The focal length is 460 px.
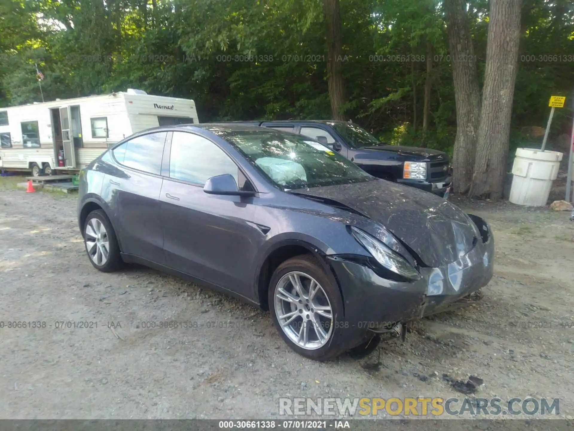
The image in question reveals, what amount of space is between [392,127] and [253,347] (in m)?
14.6

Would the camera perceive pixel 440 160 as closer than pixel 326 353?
No

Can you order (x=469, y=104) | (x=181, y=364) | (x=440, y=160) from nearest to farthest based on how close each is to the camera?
(x=181, y=364) < (x=440, y=160) < (x=469, y=104)

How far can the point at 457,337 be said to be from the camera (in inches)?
147

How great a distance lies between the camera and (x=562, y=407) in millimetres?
2875

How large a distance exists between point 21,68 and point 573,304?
84.1 ft

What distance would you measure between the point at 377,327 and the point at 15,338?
2.96 m

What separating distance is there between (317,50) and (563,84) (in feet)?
25.7

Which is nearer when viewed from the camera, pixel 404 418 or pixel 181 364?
pixel 404 418

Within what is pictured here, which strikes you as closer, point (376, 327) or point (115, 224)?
point (376, 327)

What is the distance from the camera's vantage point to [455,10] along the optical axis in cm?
1044

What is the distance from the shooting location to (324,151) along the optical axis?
4863mm

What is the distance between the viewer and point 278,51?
591 inches

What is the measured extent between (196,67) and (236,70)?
162cm

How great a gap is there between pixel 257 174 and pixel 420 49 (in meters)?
12.3

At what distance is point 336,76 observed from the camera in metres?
14.5

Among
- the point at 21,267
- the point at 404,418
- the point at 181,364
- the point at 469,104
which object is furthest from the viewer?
the point at 469,104

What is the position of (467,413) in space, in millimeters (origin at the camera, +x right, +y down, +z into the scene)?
(1112, 1218, 2818)

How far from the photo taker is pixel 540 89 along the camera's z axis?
44.0ft

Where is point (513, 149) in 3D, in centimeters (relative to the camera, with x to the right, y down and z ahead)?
(629, -182, 1272)

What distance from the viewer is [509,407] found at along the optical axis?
2.87m

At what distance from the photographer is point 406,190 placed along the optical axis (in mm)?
4180

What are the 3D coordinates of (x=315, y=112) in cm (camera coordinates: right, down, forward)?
(104, -375, 1667)
